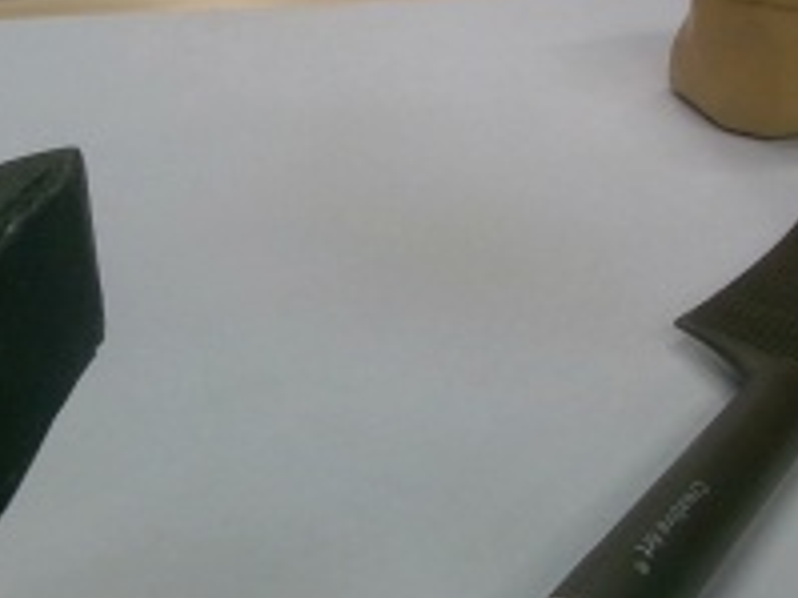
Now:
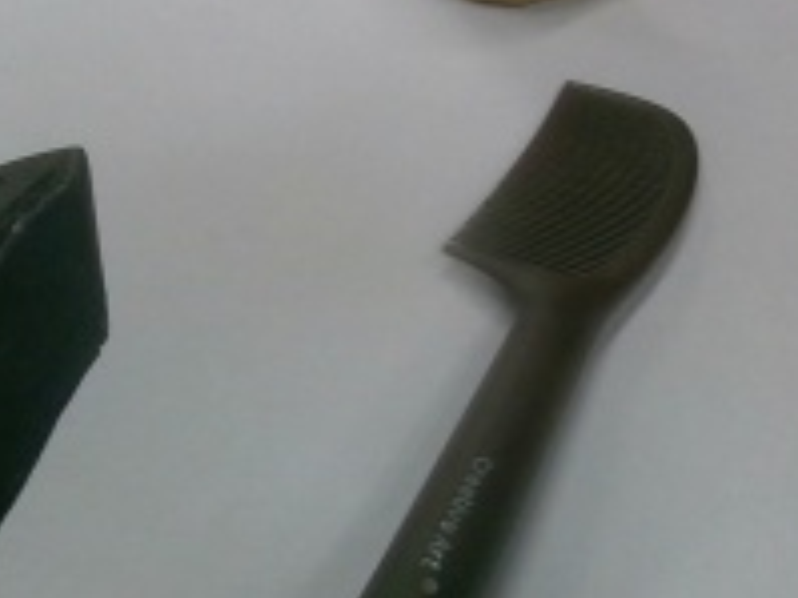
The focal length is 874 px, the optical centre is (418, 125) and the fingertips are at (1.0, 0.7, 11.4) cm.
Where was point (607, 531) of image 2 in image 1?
out of view
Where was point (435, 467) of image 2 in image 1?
[651, 488]
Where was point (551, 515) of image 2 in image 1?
[761, 569]
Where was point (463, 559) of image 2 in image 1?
[675, 558]
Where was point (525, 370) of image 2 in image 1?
[742, 431]
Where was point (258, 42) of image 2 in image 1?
[516, 136]
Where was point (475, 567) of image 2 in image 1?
[687, 569]
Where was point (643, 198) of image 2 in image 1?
out of view
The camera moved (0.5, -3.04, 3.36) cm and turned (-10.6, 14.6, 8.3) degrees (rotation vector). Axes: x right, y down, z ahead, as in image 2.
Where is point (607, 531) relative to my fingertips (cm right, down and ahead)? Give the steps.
Same point in image 1: out of view, so can't triangulate
Estimated depth: about 17.8 cm
Right of the camera = (x - centre x) * depth / focal length = (607 - 418) * 17.8 / 874 = 3.8 cm
Down from the camera = (y - centre y) * depth / focal length = (531 - 125) * 17.8 / 874 = 8.3 cm
Offset = (right, down, depth) - fingertips = (3.8, 8.3, 17.8) - (1.0, 0.7, 11.4) = (2.8, 7.6, 6.4) cm
Is that point where the fingertips would close? no
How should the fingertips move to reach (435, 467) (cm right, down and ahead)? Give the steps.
Same point in image 1: (651, 488)
Lens distortion: small
Corrected for the turn = (651, 488) rotated by (10.6, -14.6, -8.3) degrees = (451, 282)
Disparity in y = 282 - 467 = -185 px
Pixels from centre = 282 - 125 = 157 px
Depth = (focal length * move down - pixels from centre * move ahead) / disparity = (874 * (-3.04) - 157 * 3.36) / (-185) = (-2656.96 - 527.52) / (-185) = -3184.48 / (-185) = 17.2 cm
Right of the camera = (x - centre x) * depth / focal length = (435 - 418) * 17.2 / 874 = 0.3 cm
Down from the camera = (y - centre y) * depth / focal length = (467 - 125) * 17.2 / 874 = 6.7 cm
Offset = (right, down, depth) - fingertips = (0.3, 6.7, 17.2) - (1.0, 0.7, 11.4) = (-0.7, 6.0, 5.8) cm
Is that point where the fingertips would close? no
